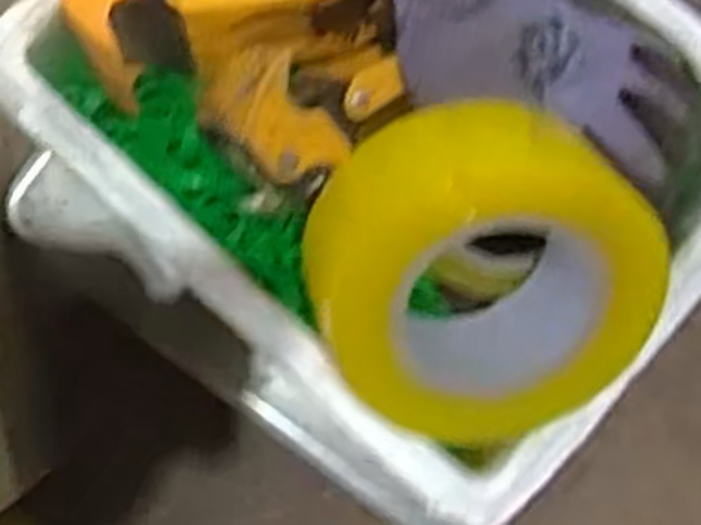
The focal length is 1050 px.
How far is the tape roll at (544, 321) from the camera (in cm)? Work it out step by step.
Endpoints: (302, 265), (672, 265)
Physical size ≈ 14.4 cm
Size in pixels = 672 − 302 = 370 px
Distance from the camera = focal length × physical size / size in pixels = 1050 × 14.4 / 370 = 40.9 cm
